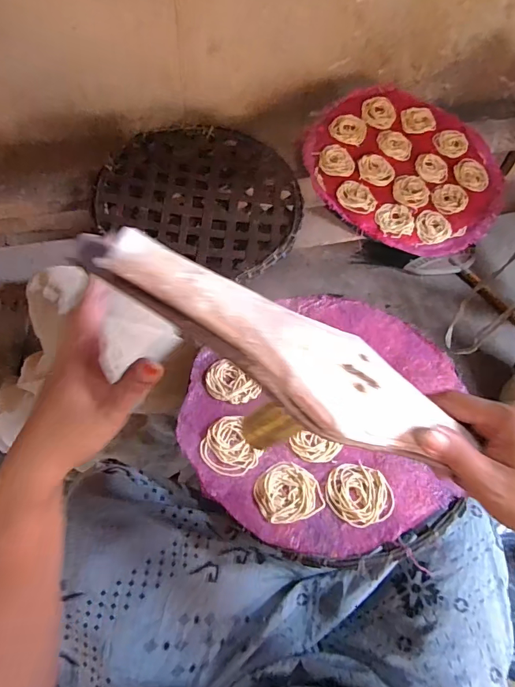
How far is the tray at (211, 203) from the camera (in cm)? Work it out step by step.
Edge pixels: (108, 158), (300, 227)
Actual size ≈ 36.2 cm
Apparent size = sqrt((300 - 108)^2 + (227 - 158)^2) = 204 px
Focal length ≈ 420 px
Depth = focal length * actual size / apparent size = 420 * 36.2 / 204 = 74.5 cm
